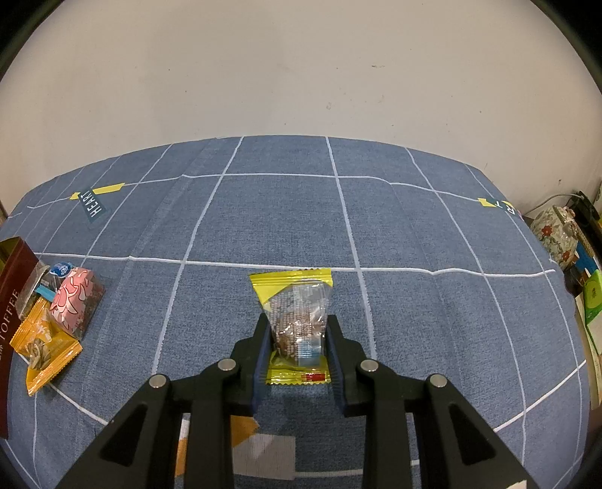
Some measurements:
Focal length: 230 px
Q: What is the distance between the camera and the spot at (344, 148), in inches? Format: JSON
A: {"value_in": 11.2}
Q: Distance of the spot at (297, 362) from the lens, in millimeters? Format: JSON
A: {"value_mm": 98}
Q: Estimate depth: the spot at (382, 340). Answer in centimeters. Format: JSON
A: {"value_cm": 12.2}
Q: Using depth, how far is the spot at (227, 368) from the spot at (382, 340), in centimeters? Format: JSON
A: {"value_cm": 8.9}
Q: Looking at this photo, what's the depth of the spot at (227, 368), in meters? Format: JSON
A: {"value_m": 0.074}
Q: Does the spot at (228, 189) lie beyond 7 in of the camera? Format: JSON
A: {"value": true}
